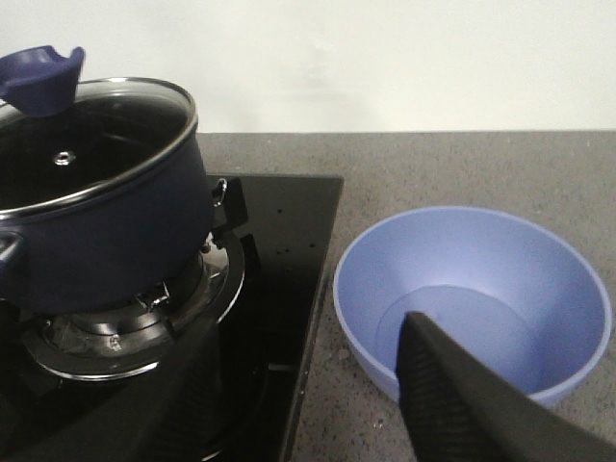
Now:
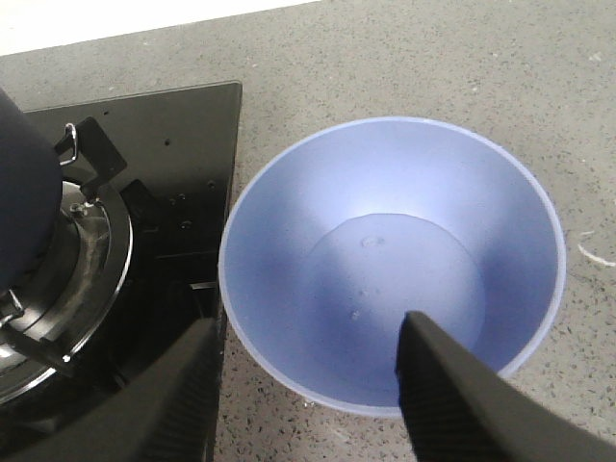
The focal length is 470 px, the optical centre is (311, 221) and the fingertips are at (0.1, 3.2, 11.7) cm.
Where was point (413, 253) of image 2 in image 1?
[479, 321]
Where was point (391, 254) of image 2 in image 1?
[460, 319]
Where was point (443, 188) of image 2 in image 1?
[510, 271]
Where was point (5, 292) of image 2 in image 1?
[161, 282]
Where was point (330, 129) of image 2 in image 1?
[418, 210]
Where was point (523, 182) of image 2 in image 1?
[578, 266]
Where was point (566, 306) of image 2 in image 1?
[608, 373]
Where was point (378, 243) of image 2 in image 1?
[449, 307]
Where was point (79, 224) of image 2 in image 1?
[204, 259]
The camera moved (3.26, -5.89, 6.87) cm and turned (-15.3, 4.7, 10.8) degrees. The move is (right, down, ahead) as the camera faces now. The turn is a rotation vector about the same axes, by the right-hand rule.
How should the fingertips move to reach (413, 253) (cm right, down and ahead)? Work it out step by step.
In image 1: (479, 321)
Lens distortion: small
Corrected for the turn = (479, 321) rotated by (15.3, -4.7, -10.8) degrees = (438, 165)
Disparity in y = 165 - 253 = -88 px
Pixels from centre = 165 - 221 = -56 px
Depth = (focal length * move down - pixels from centre * move ahead) / disparity = (470 * (-5.89) - (-56) * 6.87) / (-88) = (-2768.3 - (-384.72)) / (-88) = -2383.58 / (-88) = 27.1 cm
Right of the camera = (x - centre x) * depth / focal length = (413 - 311) * 27.1 / 470 = 5.9 cm
Down from the camera = (y - centre y) * depth / focal length = (253 - 221) * 27.1 / 470 = 1.8 cm
Offset = (right, down, depth) - fingertips = (5.9, 1.8, 27.1) - (0.1, 3.2, 11.7) = (5.8, -1.4, 15.4) cm
If I closed now, would that point be between the fingertips? no
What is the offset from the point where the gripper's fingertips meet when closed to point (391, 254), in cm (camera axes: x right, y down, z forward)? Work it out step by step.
In image 1: (460, 319)
Lens distortion: small
Corrected for the turn = (460, 319) rotated by (15.3, -4.7, -10.8) degrees = (421, 167)
Disparity in y = 167 - 254 = -87 px
Pixels from centre = 167 - 221 = -54 px
Depth = (focal length * move down - pixels from centre * move ahead) / disparity = (470 * (-5.89) - (-54) * 6.87) / (-87) = (-2768.3 - (-370.98)) / (-87) = -2397.32 / (-87) = 27.6 cm
Right of the camera = (x - centre x) * depth / focal length = (391 - 311) * 27.6 / 470 = 4.7 cm
Down from the camera = (y - centre y) * depth / focal length = (254 - 221) * 27.6 / 470 = 1.9 cm
Offset = (right, down, depth) - fingertips = (4.7, 1.9, 27.6) - (0.1, 3.2, 11.7) = (4.6, -1.3, 15.9) cm
If I closed now, would that point be between the fingertips? no
